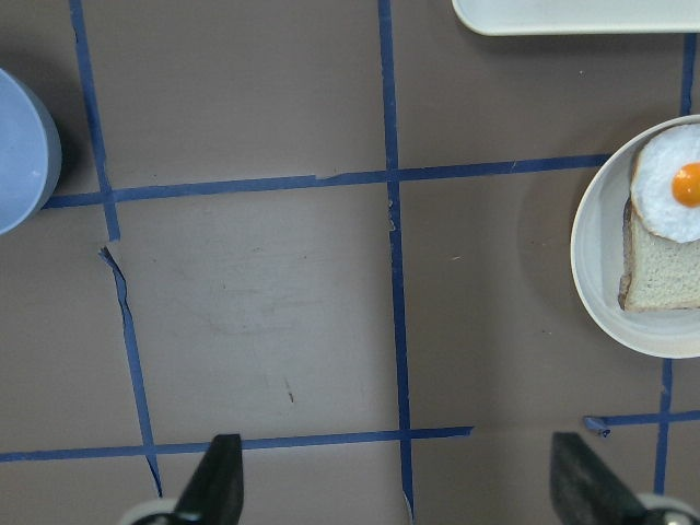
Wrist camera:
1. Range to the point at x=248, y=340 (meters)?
0.455m
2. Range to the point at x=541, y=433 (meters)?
0.472m
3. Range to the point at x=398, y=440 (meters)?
0.475m
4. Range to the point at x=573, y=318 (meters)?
0.449m
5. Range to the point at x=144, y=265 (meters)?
0.440m
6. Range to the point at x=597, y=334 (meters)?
0.452m
